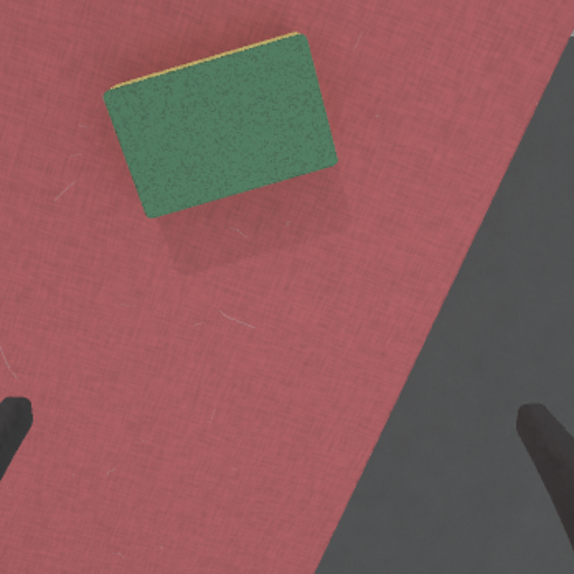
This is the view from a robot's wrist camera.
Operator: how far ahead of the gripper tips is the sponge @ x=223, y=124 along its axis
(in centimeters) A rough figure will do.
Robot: 21 cm.
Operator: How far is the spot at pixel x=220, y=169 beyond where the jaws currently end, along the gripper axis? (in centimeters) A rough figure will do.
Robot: 21 cm.
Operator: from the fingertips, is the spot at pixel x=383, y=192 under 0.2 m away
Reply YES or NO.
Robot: NO.
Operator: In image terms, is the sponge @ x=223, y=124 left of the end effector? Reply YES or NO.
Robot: YES.
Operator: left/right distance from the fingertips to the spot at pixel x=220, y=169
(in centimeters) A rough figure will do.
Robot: Left 3 cm.
